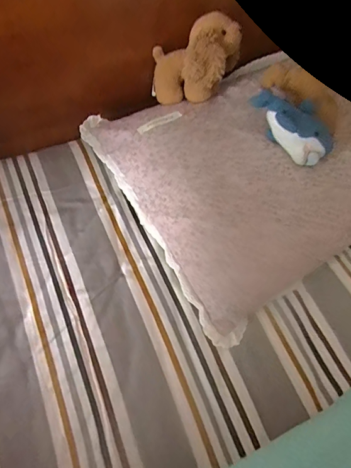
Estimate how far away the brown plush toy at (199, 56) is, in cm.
65.4
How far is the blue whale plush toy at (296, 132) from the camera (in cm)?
62.8
